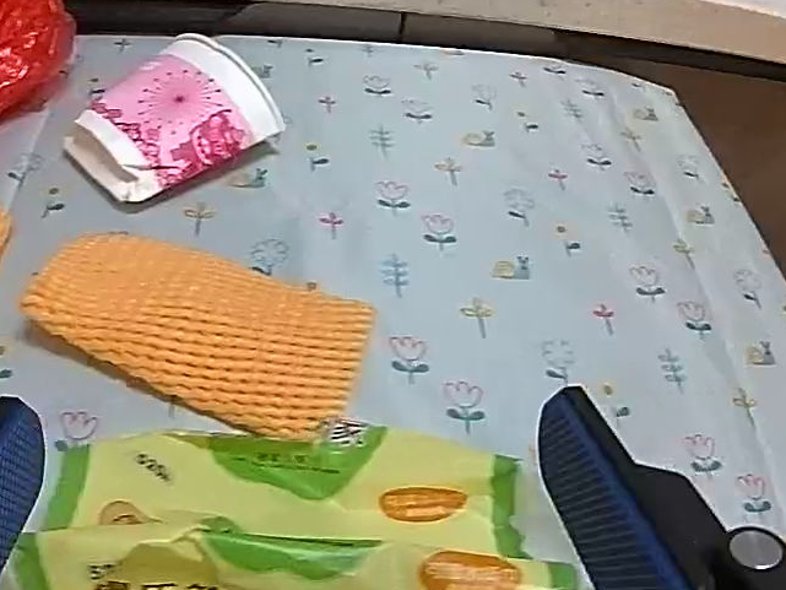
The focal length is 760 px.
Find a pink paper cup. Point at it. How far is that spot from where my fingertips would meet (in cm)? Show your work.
Where the fingertips would meet: at (284, 390), depth ≈ 13.1 cm
Pink paper cup: at (191, 108), depth ≈ 36.5 cm
Ahead = object depth - fingertip depth = 36.5 - 13.1 = 23.4 cm
Right of the fingertips ≈ -4.6 cm
Down from the fingertips ≈ -7.6 cm
Straight-line distance = √(ahead² + right² + down²) = √(23.4² + (-4.6)² + (-7.6)²) = 25.0 cm
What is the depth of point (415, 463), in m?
0.226
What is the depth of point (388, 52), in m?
0.481
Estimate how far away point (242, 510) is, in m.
0.217
